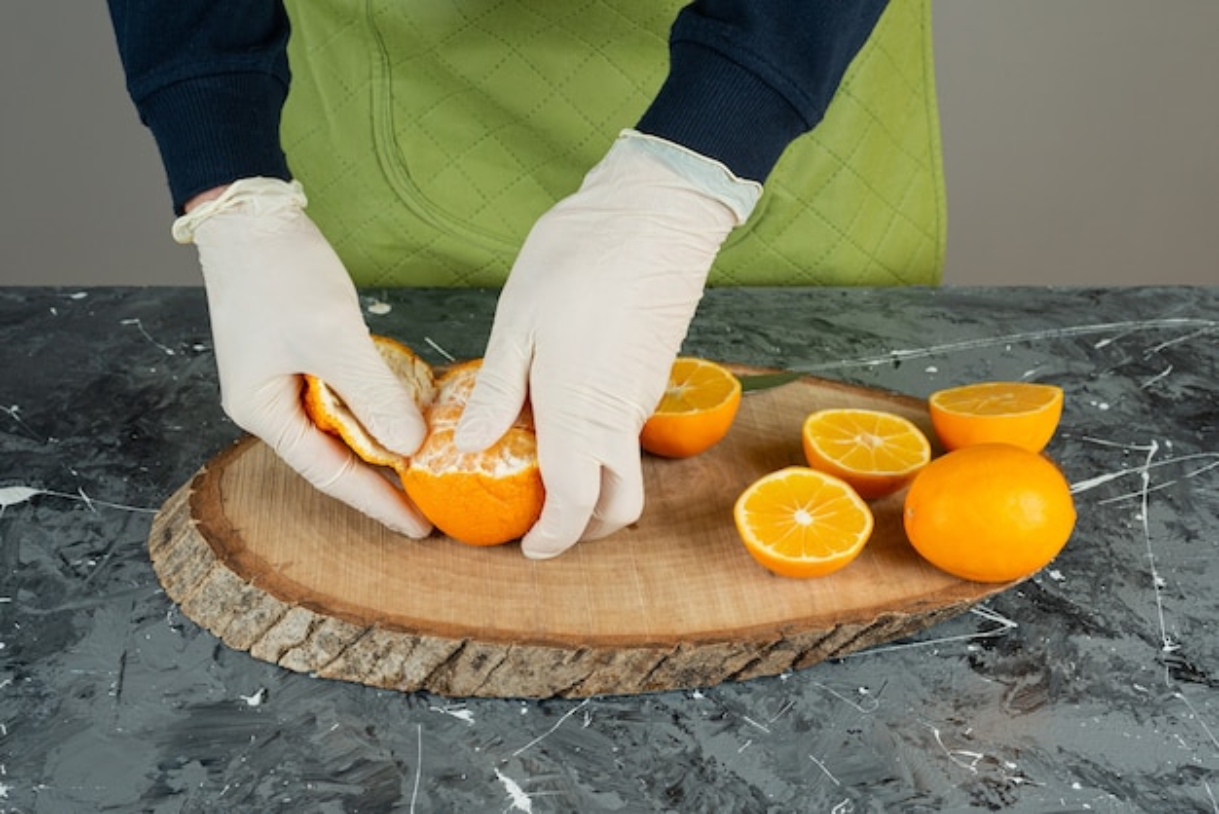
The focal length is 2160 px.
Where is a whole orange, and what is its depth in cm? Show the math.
Pixel: (990, 513)
Edges: (904, 515), (1073, 509)
Size in the image = sqrt((1073 - 904)^2 + (515 - 509)^2) = 169 px
Physical size: about 7.7 cm
Distance from the camera = focal length * physical size / size in the image = 2160 * 7.7 / 169 = 98.4 cm
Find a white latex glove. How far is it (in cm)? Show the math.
Pixel: (602, 326)
Edges: (524, 552), (668, 143)
Size in the image = sqrt((668 - 524)^2 + (552 - 143)^2) = 434 px
Physical size: about 19.7 cm
Distance from the camera = focal length * physical size / size in the image = 2160 * 19.7 / 434 = 98.0 cm
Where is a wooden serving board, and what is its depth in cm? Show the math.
Pixel: (546, 608)
Edges: (166, 585), (1007, 585)
Size in the image = 1007 - 166 = 841 px
Physical size: about 37.9 cm
Distance from the camera = focal length * physical size / size in the image = 2160 * 37.9 / 841 = 97.3 cm
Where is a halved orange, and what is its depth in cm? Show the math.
Pixel: (803, 522)
Edges: (733, 513), (871, 530)
Size in the image = sqrt((871 - 733)^2 + (530 - 513)^2) = 139 px
Physical size: about 6.4 cm
Distance from the camera = focal length * physical size / size in the image = 2160 * 6.4 / 139 = 99.5 cm
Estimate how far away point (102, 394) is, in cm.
119.9
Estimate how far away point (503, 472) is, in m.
0.980
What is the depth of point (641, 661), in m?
0.938
